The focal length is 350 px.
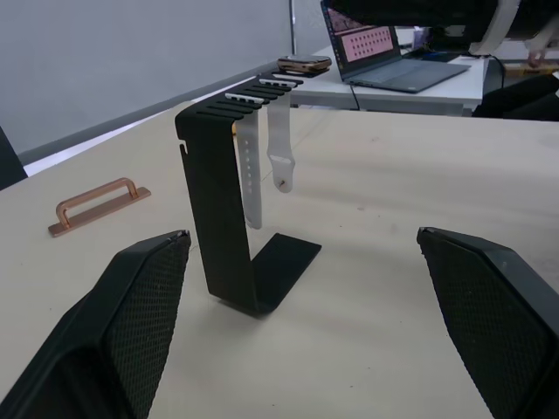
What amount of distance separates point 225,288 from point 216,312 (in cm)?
3.1

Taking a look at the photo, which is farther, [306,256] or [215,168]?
[306,256]

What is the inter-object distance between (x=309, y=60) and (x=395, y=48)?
1.030m

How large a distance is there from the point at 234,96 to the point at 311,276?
177 mm

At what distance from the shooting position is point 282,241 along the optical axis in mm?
367

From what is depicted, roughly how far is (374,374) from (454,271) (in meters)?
0.180

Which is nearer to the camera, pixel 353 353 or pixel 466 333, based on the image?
pixel 466 333

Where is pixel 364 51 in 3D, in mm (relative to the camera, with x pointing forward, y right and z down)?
(1054, 267, -488)

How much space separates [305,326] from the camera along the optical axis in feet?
0.905

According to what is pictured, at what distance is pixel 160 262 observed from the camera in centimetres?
8.0

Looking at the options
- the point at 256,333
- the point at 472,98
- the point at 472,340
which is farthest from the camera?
the point at 472,98

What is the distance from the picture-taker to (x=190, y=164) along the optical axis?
0.741 feet

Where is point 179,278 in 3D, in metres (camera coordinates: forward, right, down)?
(0.095, -0.027, 0.019)

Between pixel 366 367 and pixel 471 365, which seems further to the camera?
pixel 366 367

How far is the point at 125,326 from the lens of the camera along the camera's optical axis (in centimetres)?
6.2

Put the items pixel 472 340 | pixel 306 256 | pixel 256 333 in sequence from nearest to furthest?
pixel 472 340 < pixel 256 333 < pixel 306 256

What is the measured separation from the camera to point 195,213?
24.9 cm

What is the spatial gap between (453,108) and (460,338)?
0.897m

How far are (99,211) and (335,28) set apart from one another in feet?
2.841

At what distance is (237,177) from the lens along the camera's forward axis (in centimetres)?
21.6

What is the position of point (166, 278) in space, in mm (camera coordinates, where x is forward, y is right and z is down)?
(84, -27, 17)

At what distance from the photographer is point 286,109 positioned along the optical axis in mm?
265

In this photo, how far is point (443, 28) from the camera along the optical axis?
0.757ft
